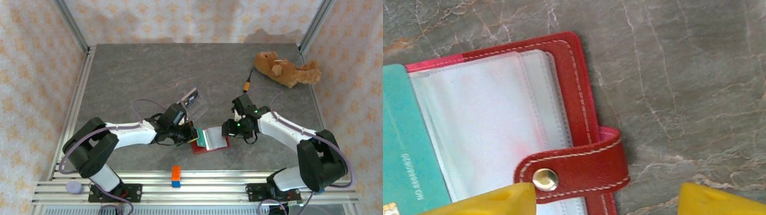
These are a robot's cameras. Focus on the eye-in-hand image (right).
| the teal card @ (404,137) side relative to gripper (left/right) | left |
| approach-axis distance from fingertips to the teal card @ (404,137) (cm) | 4 |
